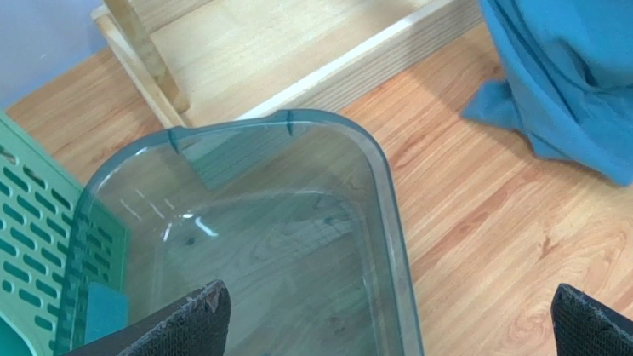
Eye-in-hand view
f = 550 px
[request] Need depth of the boards at x=396, y=43 from the camera. I need it in mm.
[reply] approximately 553 mm
[request] Need depth of point x=22, y=17 from the camera. I need it in mm.
[reply] approximately 615 mm
[request] Need depth of point x=574, y=172 from the camera. I need it in mm.
[reply] approximately 493 mm
[request] Need depth of point x=209, y=230 from the camera. I need it in mm.
[reply] approximately 529 mm
[request] Need depth of point x=54, y=209 from the camera. I need it in mm.
[reply] approximately 441 mm
